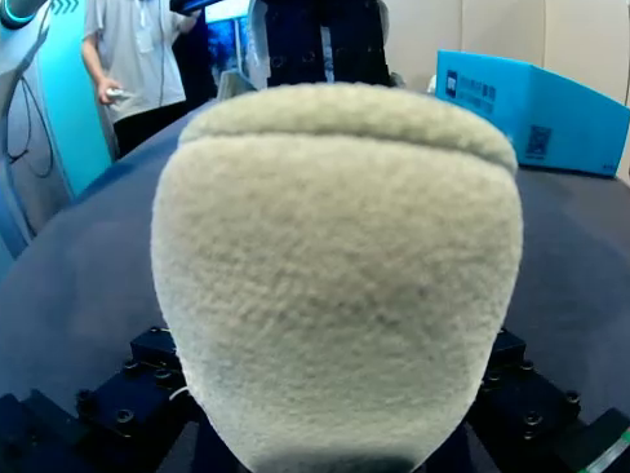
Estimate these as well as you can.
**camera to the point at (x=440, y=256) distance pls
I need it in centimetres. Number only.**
3.8

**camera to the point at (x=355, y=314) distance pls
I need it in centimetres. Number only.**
4.0

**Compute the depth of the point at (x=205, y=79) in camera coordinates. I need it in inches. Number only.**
64.4

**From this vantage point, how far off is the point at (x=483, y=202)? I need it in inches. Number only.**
1.5

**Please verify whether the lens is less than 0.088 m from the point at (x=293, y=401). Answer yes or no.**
Yes.

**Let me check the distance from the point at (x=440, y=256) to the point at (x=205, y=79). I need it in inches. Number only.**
83.8

